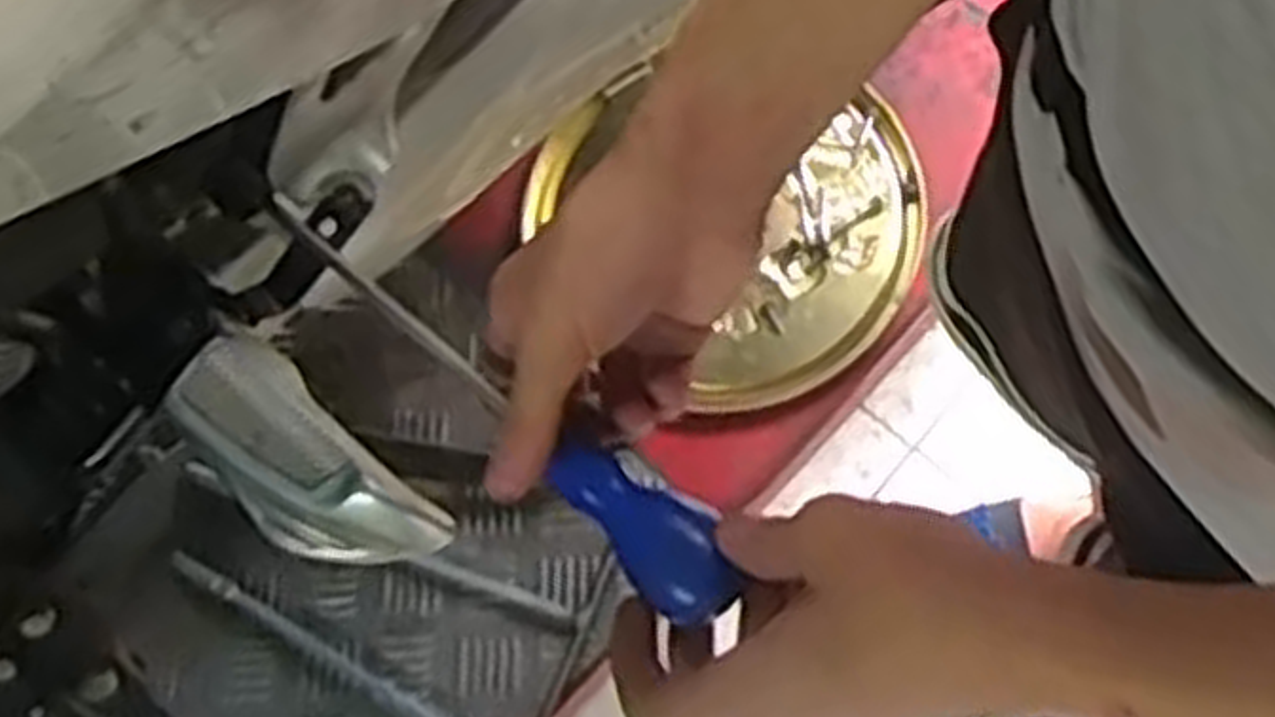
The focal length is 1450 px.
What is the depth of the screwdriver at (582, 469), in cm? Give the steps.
Edge pixels: (274, 194), (699, 628)
Real size across the view ≈ 21.1 cm
Apparent size = √((699 - 274)² + (628 - 194)²) = 607 px
Depth = focal length × real size / apparent size = 1450 × 21.1 / 607 = 50.4 cm
